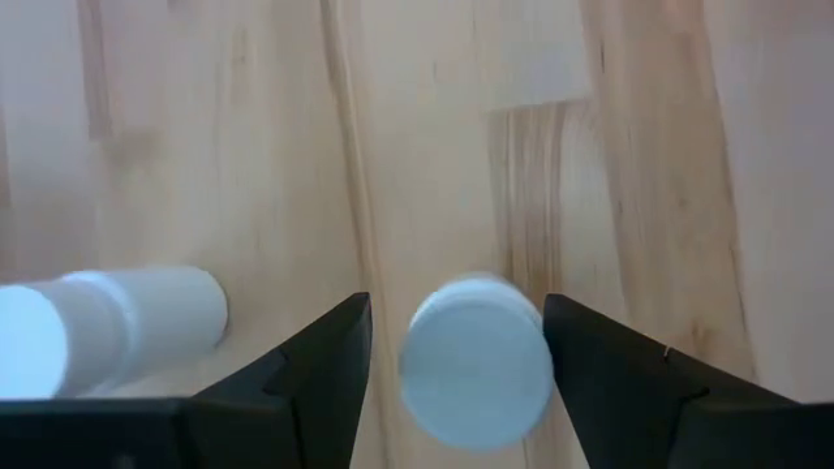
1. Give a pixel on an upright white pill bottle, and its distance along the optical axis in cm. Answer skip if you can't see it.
[473, 361], 11.1 cm
